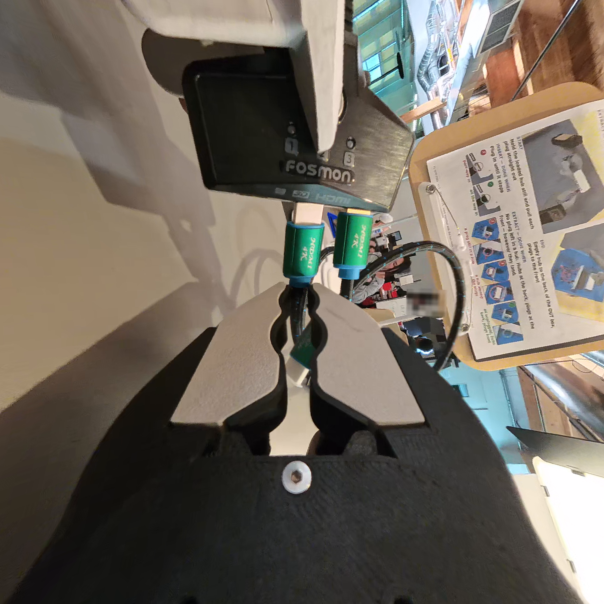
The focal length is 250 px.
Query: From this vantage point, how far off is the point at <567, 63>? I need it in cm.
Result: 300.8
Query: Is the separation between the point at <97, 243> and the camera under 7 centimeters? Return a boolean.
Result: false
Query: how much farther is the point at <540, 400> compared to the point at <603, 402>
I need it in cm.
Result: 139.0
Query: Nearer to camera: the point at <168, 281>, or the point at <329, 106>?
Result: point at <329, 106>
Query: Camera-to-point at <306, 89> range? I need it in cm.
Result: 8.6
Query: Please compute the straight-line distance between the point at <603, 402> and the point at <168, 281>. I need it in cm.
Result: 451.8
